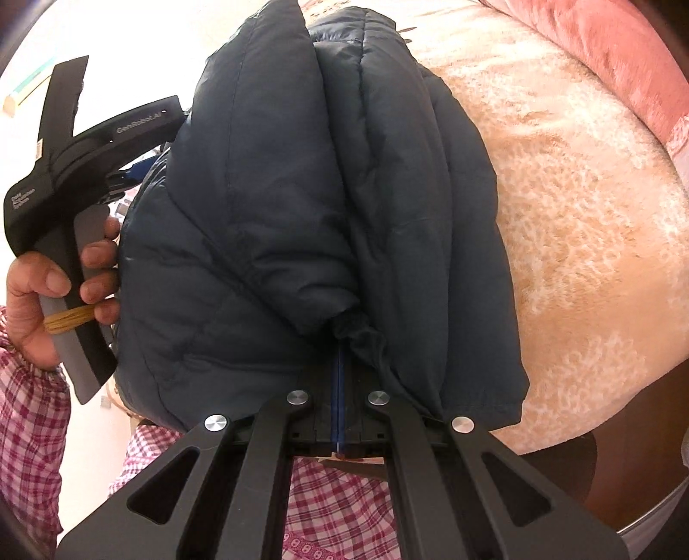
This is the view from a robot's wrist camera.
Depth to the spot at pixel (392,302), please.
Roughly 8.5 cm.
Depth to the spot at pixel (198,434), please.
Roughly 5.9 cm.
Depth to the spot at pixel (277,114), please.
Roughly 8.5 cm.
